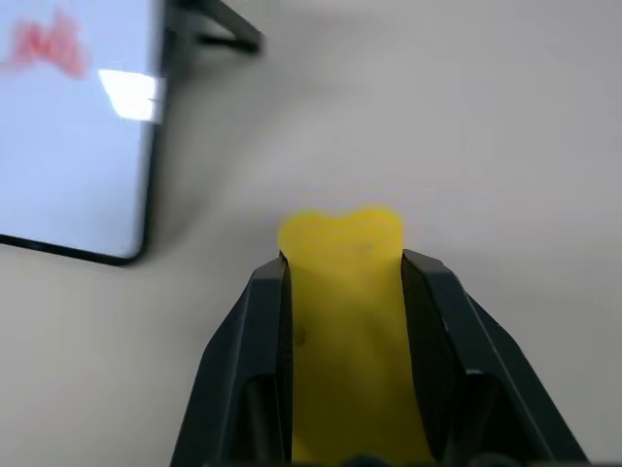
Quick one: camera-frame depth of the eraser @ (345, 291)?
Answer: 3.6 in.
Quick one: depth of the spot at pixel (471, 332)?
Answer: 2.6 in.
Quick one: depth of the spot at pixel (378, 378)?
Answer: 3.3 in.
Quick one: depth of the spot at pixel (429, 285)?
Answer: 3.0 in.
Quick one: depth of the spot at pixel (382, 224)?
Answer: 3.9 in.
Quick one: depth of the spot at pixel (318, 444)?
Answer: 3.2 in.
